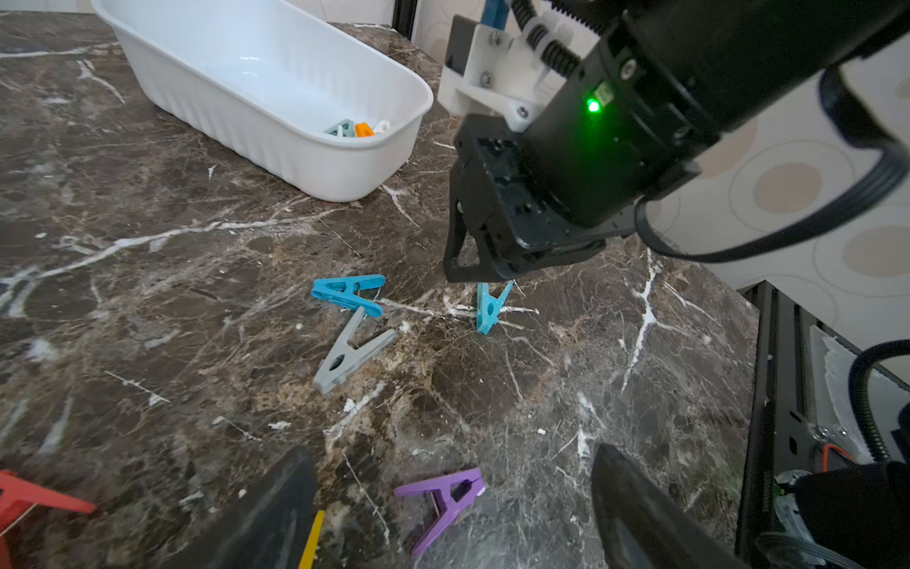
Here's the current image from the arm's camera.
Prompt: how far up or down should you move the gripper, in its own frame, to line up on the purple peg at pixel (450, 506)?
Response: Down: 3.2 inches

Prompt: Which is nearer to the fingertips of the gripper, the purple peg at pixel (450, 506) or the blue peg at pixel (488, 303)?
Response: The purple peg

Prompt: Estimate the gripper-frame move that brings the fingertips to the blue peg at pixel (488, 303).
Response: Right: 1.1 inches, down: 1.5 inches, forward: 6.0 inches

